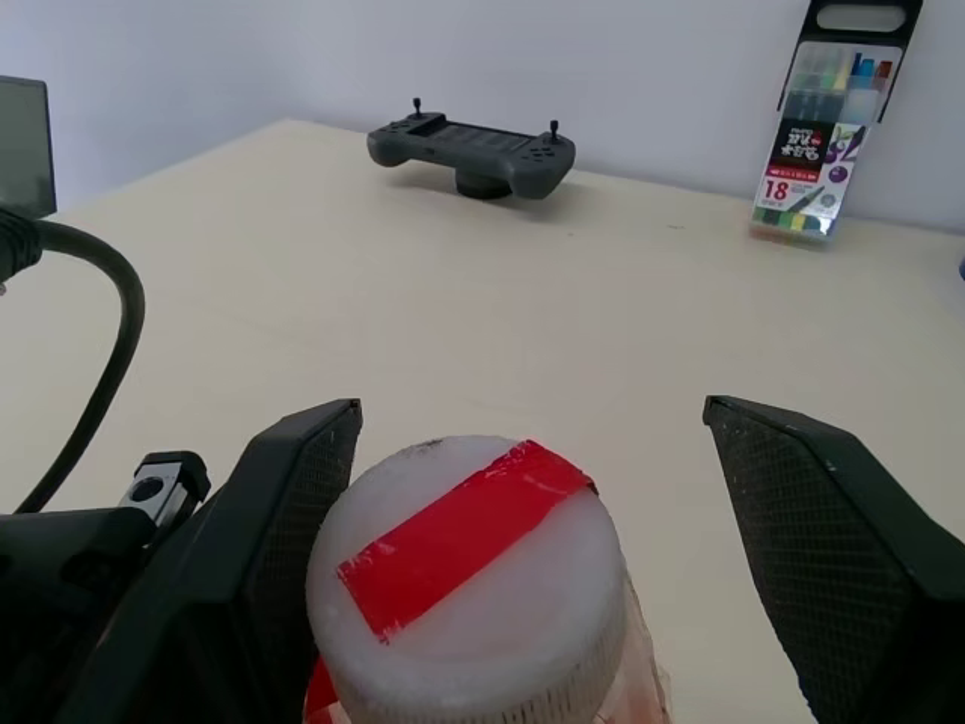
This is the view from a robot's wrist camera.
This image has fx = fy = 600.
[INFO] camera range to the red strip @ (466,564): 0.070 m
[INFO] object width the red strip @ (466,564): 0.010 m
